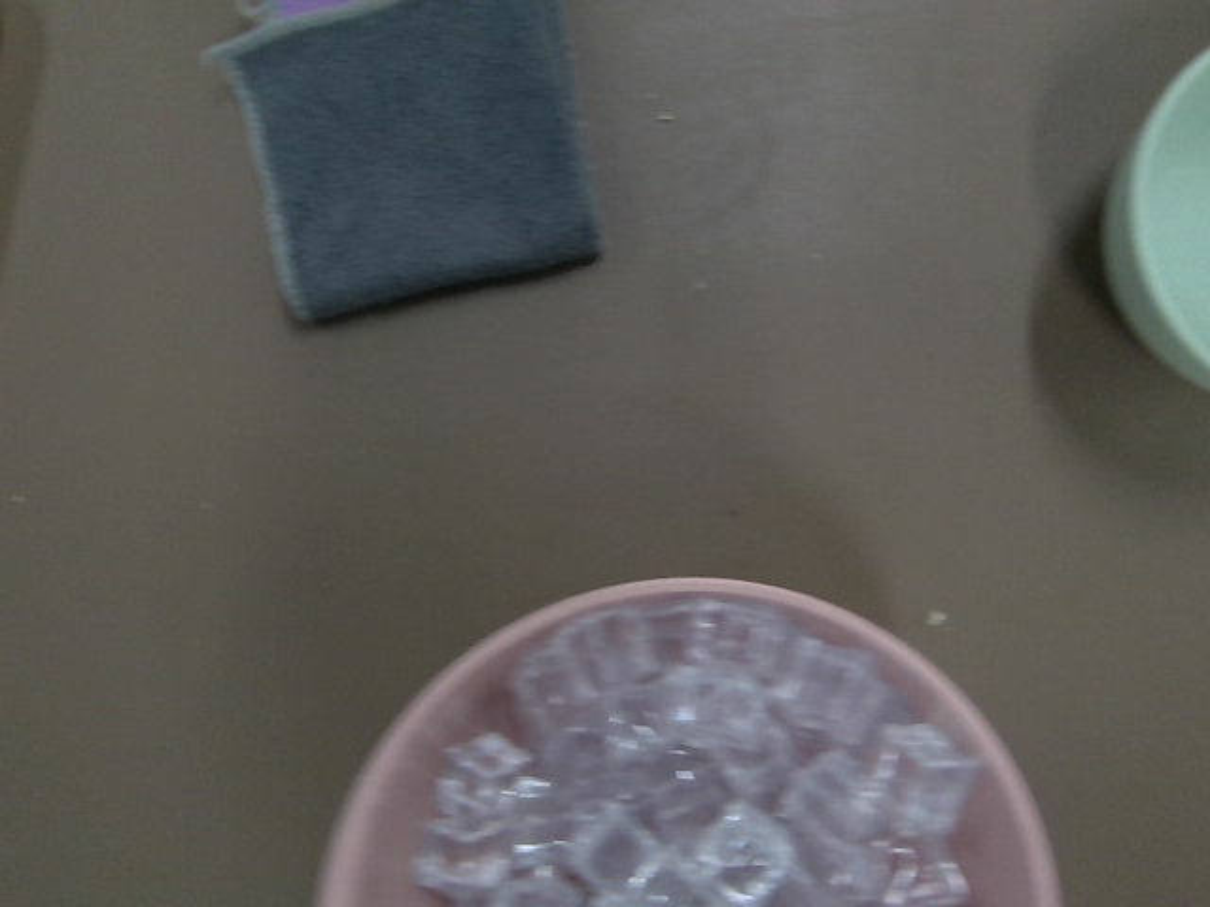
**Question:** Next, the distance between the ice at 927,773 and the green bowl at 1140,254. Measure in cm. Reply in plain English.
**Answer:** The Euclidean distance from the ice at 927,773 to the green bowl at 1140,254 measures 18.6 centimeters.

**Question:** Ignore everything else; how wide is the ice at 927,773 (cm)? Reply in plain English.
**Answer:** The width of the ice at 927,773 is 2.5 centimeters.

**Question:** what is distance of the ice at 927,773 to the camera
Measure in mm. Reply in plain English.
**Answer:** The ice at 927,773 has a depth from the camera of 261 millimeters.

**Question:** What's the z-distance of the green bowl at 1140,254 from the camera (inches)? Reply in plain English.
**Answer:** The camera sees the green bowl at 1140,254 at a depth of 11.5 inches.

